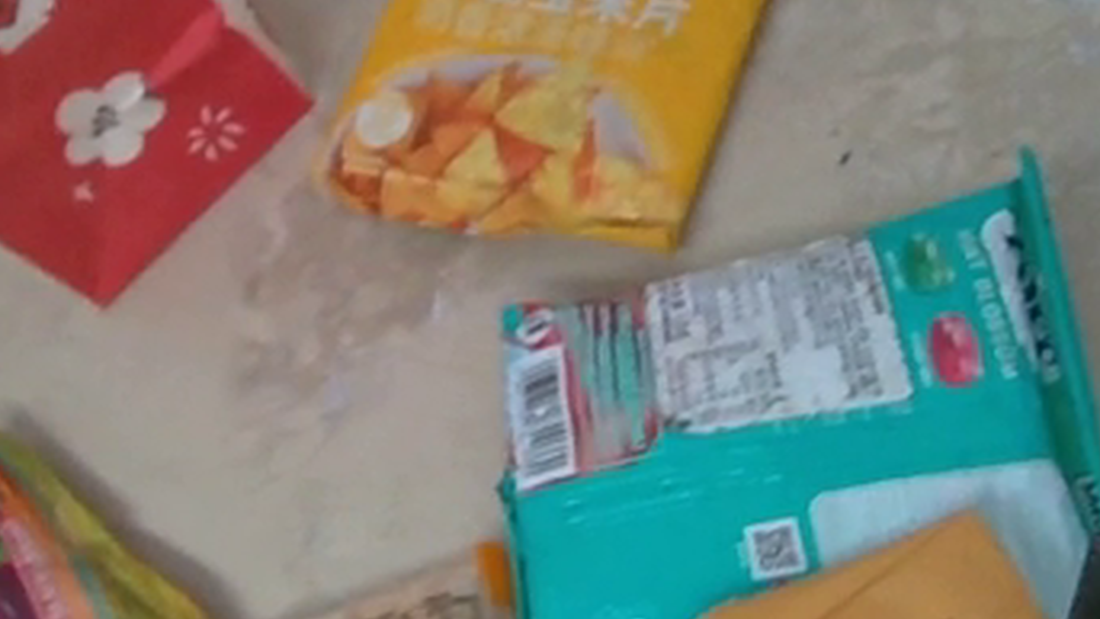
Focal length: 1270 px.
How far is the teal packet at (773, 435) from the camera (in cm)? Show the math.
Real span ≈ 14.3 cm
Opposite edges: (500, 486), (1086, 378)
Apparent span = √((1086 − 500)² + (486 − 378)²) = 596 px
Depth = focal length × real span ÷ apparent span = 1270 × 14.3 ÷ 596 = 30.5 cm
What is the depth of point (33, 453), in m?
0.430
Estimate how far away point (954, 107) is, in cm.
35.5
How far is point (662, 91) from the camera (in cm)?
38.3
